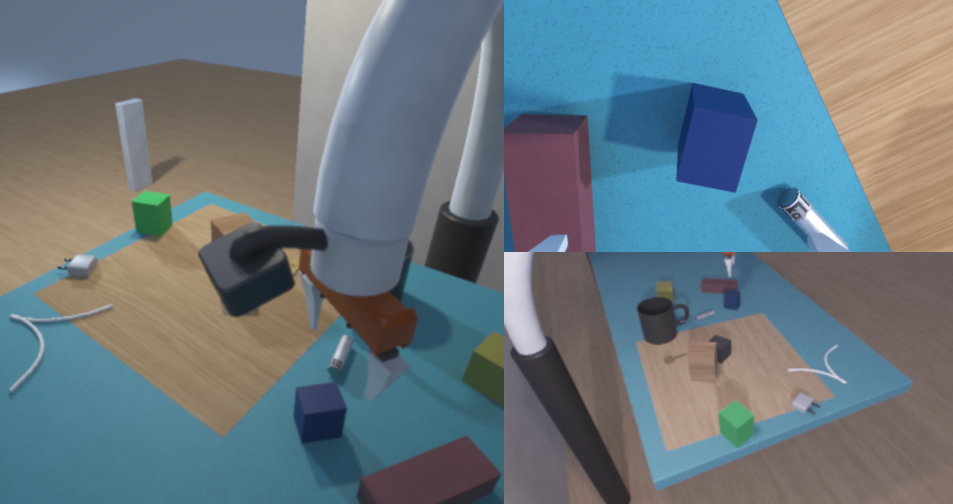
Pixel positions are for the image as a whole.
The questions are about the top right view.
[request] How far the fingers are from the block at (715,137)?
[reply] Estimated at 5.9 centimetres.
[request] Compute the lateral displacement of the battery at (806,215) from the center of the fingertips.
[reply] 6.7 centimetres to the right, approximately.
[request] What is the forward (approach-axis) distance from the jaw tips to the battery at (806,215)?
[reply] Close to 8.4 centimetres.
